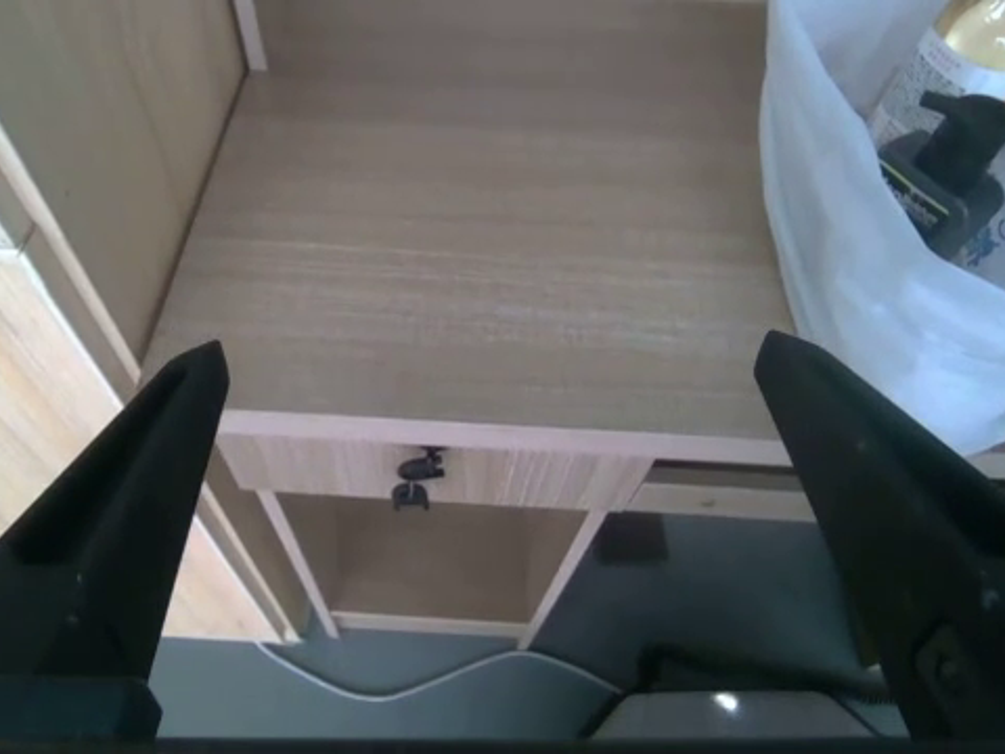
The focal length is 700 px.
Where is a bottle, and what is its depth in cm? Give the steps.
Pixel: (934, 164)
Endpoints: (910, 132), (1001, 200)
Apparent size = √((1001 − 910)² + (200 − 132)²) = 114 px
True size ≈ 5.8 cm
Depth = focal length × true size / apparent size = 700 × 5.8 / 114 = 35.6 cm
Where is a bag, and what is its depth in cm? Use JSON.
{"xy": [972, 355], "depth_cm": 31.9}
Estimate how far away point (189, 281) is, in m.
0.45
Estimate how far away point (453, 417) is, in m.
0.40
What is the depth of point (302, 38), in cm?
61.4
